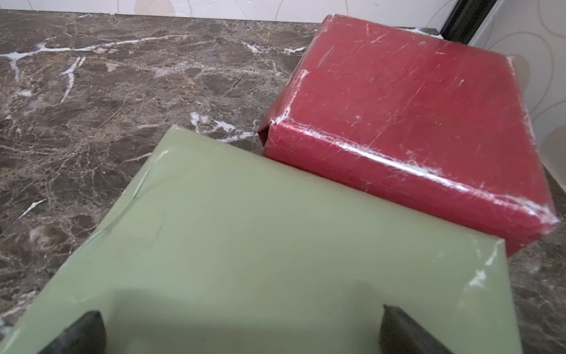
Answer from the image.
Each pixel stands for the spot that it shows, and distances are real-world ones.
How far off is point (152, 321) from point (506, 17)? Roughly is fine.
0.49 meters.

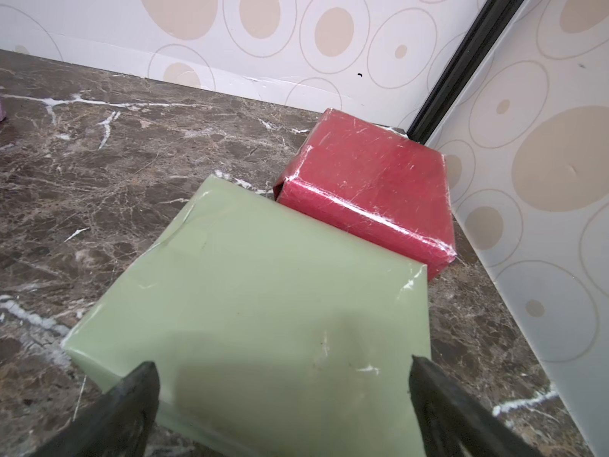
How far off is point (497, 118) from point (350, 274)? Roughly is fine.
0.37 meters.

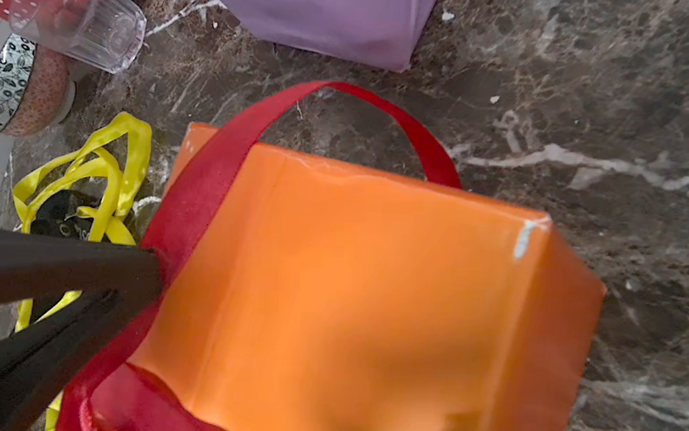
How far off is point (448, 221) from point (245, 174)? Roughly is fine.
0.07 meters.

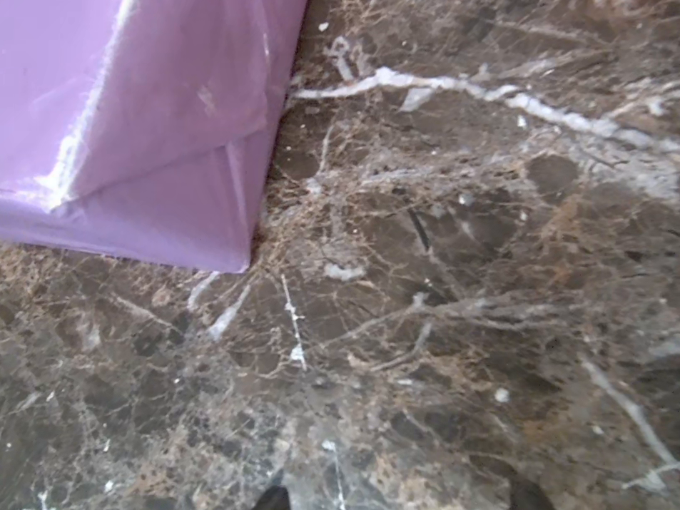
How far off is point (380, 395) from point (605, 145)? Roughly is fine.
0.11 meters.

